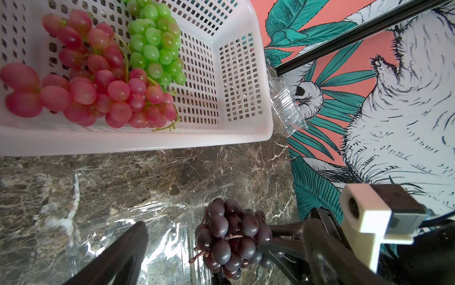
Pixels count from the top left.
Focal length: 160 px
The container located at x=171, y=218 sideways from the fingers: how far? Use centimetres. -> 8.0 cm to the left.
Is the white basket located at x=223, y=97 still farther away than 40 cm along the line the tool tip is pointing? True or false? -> False.
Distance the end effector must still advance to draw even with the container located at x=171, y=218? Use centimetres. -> Roughly 10.5 cm.
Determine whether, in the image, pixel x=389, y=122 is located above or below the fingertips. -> Above.
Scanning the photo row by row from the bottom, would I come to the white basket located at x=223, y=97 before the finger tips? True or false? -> False.
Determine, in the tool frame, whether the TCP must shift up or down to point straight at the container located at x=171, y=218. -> Down.
